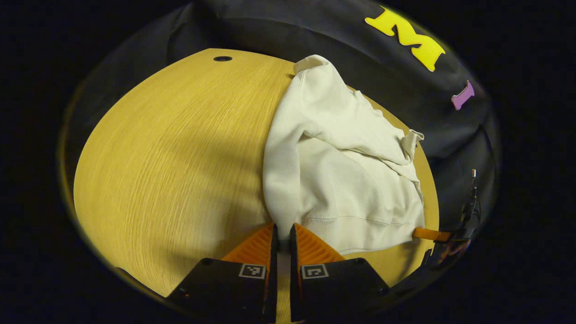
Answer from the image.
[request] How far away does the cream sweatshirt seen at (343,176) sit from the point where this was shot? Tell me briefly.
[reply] Somewhere near 0.184m.
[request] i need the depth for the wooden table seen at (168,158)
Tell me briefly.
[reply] Roughly 0.134m from the viewpoint.
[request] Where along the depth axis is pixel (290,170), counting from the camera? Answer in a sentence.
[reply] Pixel (290,170) sits about 0.157m away.
